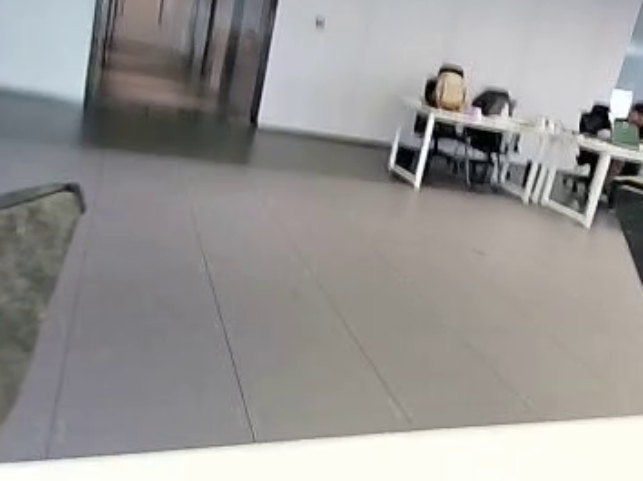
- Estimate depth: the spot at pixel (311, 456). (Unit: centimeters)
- 48.7 cm from the camera.
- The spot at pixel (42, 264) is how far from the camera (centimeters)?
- 8.9 cm, roughly.
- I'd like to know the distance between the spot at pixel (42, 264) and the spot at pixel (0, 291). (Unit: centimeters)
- approx 1.0 cm
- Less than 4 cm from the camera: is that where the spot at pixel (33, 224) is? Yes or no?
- No.
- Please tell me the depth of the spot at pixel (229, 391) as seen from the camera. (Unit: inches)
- 65.2 in.
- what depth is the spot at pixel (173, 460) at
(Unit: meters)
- I'd estimate 0.460 m.
